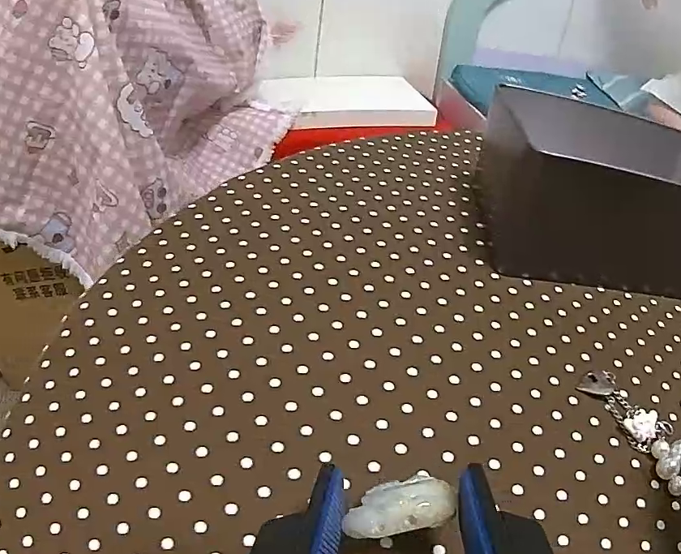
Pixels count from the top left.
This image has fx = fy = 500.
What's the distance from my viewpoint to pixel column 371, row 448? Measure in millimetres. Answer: 159 millimetres
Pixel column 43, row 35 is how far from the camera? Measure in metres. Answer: 0.53 metres
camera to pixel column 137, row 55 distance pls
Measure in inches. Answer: 27 inches
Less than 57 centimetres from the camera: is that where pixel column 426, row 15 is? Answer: No
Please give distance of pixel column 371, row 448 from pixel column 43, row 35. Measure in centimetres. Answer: 69 centimetres
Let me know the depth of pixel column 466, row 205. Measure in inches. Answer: 11 inches
